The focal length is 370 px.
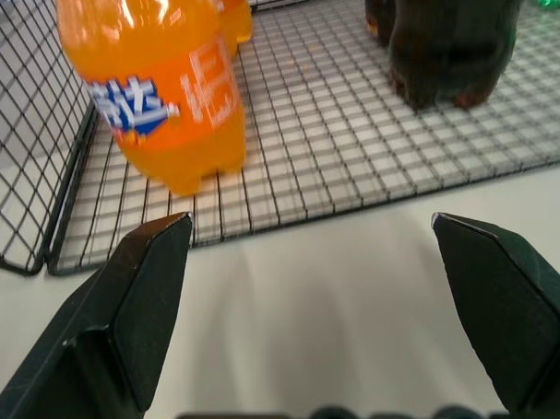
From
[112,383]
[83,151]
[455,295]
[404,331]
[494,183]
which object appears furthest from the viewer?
[83,151]

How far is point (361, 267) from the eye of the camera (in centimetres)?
14.4

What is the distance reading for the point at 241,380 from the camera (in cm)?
12.1

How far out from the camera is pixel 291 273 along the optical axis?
0.147m

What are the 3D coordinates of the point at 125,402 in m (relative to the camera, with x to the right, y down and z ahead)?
(-0.029, 0.036, 0.068)

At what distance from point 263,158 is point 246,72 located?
0.101 metres

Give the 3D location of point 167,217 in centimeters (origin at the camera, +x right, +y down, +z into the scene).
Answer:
(-3.0, 0.2, 9.8)

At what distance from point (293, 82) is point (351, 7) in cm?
12.6

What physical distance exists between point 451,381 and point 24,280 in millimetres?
176

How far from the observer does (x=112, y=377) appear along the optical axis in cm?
6.4

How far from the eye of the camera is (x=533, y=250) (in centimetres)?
7.3

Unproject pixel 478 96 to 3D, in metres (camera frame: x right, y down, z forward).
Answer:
(0.102, -0.058, 0.184)

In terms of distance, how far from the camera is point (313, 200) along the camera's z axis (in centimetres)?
16.9

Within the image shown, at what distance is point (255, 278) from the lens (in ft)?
0.482

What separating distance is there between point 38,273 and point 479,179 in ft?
0.670

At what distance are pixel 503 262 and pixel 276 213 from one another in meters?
0.106

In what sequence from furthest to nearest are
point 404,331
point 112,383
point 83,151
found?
point 83,151 → point 404,331 → point 112,383

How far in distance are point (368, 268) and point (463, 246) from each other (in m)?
0.057

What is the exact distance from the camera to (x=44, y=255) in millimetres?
167

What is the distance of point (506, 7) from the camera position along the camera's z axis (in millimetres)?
153

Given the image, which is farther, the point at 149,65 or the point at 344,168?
the point at 344,168

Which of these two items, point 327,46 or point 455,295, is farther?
point 327,46

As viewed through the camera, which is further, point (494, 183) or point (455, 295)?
point (494, 183)
